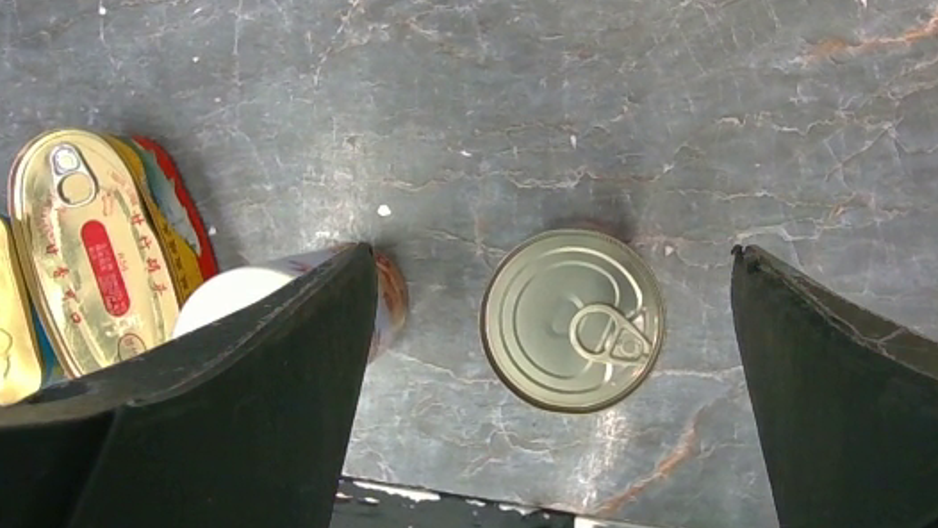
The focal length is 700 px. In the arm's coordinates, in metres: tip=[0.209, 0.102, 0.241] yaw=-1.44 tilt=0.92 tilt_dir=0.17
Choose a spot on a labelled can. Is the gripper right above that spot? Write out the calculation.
Labelled can: at (90, 250)
Spot straight below the gripper: (566, 244)
Error right in the picture ≈ -0.243 m
Error up in the picture ≈ -0.007 m
Picture right, in the arm's axes = (cos(yaw), sin(yaw)) = (cos(-1.44), sin(-1.44)) = (0.130, -0.991)
Picture up, in the arm's axes = (-sin(yaw), cos(yaw)) = (0.991, 0.130)
Move = error right × picture right + error up × picture up = -0.243 × (0.130, -0.991) + (-0.007) × (0.991, 0.130) = (-0.039, 0.240) m
New position = tip + move = (0.209, 0.102) + (-0.039, 0.240) = (0.170, 0.342) m
Distance to move = √((-0.039)² + 0.240²) = 0.243 m
Lined up (within 0.02 m)? 0.243 ≥ 0.02, so no
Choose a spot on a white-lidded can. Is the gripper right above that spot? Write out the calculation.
White-lidded can: at (236, 288)
Spot straight below the gripper: (566, 244)
Error right in the picture ≈ -0.126 m
Error up in the picture ≈ -0.017 m
Picture right, in the arm's axes = (cos(yaw), sin(yaw)) = (cos(-1.44), sin(-1.44)) = (0.130, -0.991)
Picture up, in the arm's axes = (-sin(yaw), cos(yaw)) = (0.991, 0.130)
Move = error right × picture right + error up × picture up = -0.126 × (0.130, -0.991) + (-0.017) × (0.991, 0.130) = (-0.033, 0.123) m
New position = tip + move = (0.209, 0.102) + (-0.033, 0.123) = (0.176, 0.225) m
Distance to move = √((-0.033)² + 0.123²) = 0.127 m
Lined up (within 0.02 m)? 0.127 ≥ 0.02, so no
